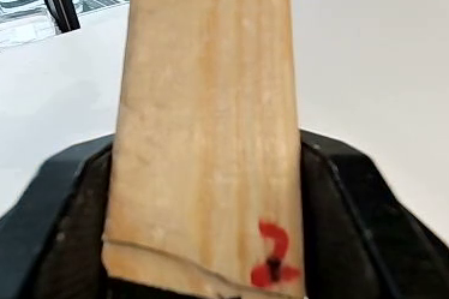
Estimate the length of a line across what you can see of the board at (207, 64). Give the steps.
Real size ≈ 3.8 cm
Endpoints: (125, 64), (292, 64)
Size in the image = 292 - 125 = 167 px
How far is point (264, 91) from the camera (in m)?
0.080
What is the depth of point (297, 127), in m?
0.079
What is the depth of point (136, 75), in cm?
8.2
